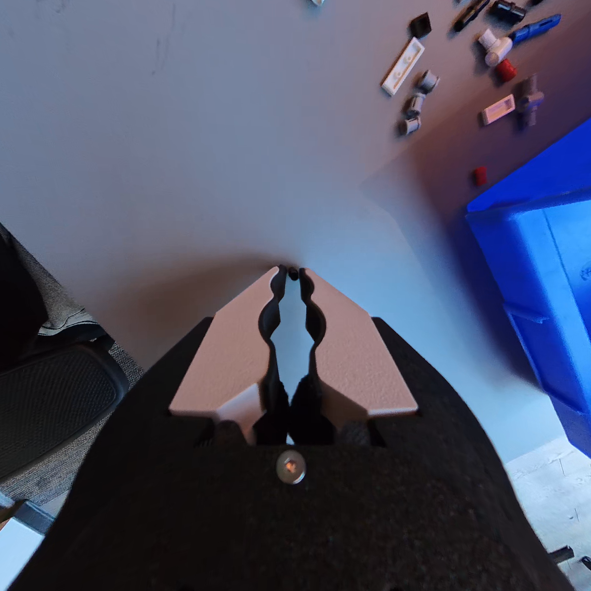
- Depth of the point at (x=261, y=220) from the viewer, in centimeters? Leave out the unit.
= 14.5
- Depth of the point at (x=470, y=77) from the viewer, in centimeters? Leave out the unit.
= 13.3
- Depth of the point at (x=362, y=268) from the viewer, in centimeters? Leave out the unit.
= 16.0
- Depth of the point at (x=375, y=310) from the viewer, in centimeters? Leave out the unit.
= 16.9
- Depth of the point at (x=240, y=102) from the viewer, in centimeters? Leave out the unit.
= 12.7
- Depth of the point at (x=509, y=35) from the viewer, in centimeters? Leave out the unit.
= 12.7
